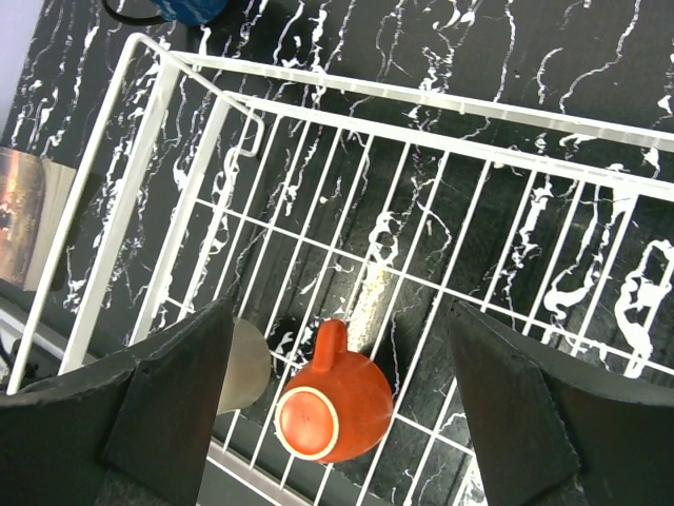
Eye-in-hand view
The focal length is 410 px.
To nest the orange cup onto the dark blue mug, which horizontal direction must the orange cup move as the camera sees it: right or left?
left
Sorting the orange cup and the dark blue mug by pixel row counted from the top, smallest first, which ends up first in the list: the orange cup or the dark blue mug?
the dark blue mug
If a scanner bar swept this photo starting at its right side, which would it pass over later, the dark blue mug or the orange cup?
the dark blue mug
Which of the orange cup or the dark blue mug sits with a smaller gap to the image's upper border?
the dark blue mug
If the orange cup and the dark blue mug were towed in a line straight toward the camera, would the orange cup be in front?
yes
